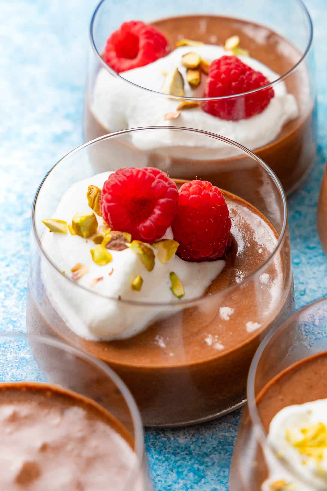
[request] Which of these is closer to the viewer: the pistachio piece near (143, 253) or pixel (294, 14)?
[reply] The pistachio piece near (143, 253) is nearer the lens.
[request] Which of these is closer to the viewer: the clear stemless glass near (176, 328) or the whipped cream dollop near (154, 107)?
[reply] The clear stemless glass is nearer the lens.
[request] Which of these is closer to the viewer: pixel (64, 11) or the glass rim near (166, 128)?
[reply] The glass rim near (166, 128) is nearer the lens.
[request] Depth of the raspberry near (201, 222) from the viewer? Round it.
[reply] 29 centimeters, roughly.
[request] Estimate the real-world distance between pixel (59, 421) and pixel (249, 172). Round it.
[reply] My estimate is 10 centimeters.
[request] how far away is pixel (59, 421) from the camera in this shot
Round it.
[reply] It's roughly 26 centimeters from the lens.
